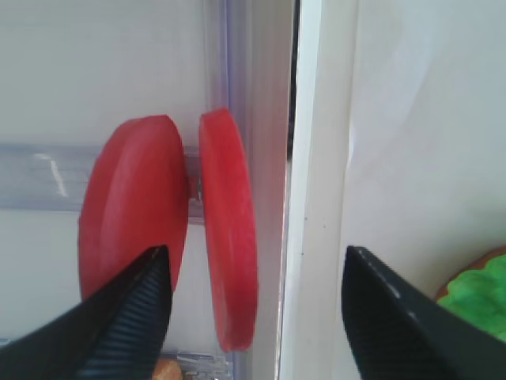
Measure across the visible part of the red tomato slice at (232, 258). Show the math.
Real size: about 7.2 cm
Opposite edges: (220, 110), (240, 349)
Apparent size = sqrt((240 - 220)^2 + (349 - 110)^2) = 240 px
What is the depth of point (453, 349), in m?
0.066
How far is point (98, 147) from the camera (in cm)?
18.2
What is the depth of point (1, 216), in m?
0.203
